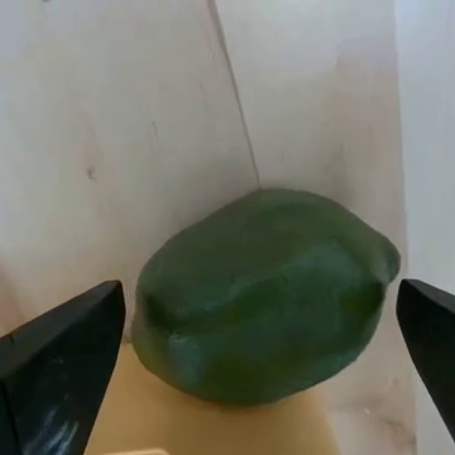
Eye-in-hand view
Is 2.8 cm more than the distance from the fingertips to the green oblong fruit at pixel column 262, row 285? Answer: Yep
